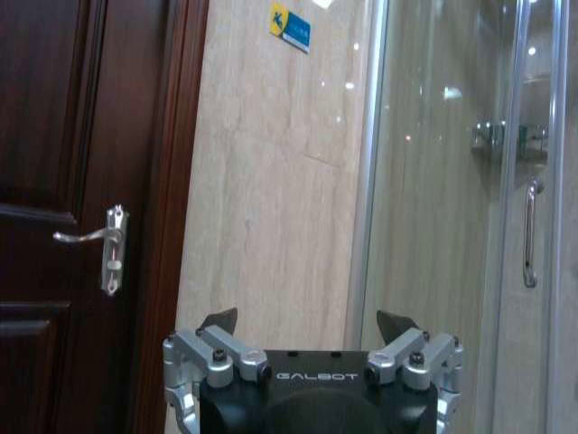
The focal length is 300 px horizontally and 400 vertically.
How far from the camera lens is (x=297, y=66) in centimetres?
76.7

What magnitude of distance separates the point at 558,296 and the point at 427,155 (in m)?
0.346

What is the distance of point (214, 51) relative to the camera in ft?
2.183

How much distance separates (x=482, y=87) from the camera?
2.156ft

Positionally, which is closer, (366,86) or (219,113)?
(219,113)

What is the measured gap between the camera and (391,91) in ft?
2.838

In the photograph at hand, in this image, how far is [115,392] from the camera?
63.1 cm

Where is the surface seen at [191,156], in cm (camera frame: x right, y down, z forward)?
(-21.7, -9.9, 62.4)

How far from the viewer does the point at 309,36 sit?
0.783 m

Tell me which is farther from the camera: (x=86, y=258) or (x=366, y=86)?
(x=366, y=86)

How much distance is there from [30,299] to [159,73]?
439mm

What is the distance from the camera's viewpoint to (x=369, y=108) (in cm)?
87.0

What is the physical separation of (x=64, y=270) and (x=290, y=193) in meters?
0.507

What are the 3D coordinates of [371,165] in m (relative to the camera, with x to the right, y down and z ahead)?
(0.227, -0.116, 0.856)

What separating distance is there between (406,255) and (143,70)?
0.723 metres

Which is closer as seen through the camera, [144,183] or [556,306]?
[556,306]

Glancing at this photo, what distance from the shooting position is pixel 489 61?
654 mm

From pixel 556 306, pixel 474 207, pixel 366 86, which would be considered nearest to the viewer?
pixel 556 306

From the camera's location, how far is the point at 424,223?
0.731m

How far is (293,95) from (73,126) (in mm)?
494

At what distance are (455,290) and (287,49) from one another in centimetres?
59.3

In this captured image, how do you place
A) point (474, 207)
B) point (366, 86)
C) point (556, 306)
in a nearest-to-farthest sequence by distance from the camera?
point (556, 306)
point (474, 207)
point (366, 86)

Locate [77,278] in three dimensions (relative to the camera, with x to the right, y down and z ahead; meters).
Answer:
(-0.454, 0.093, 0.609)
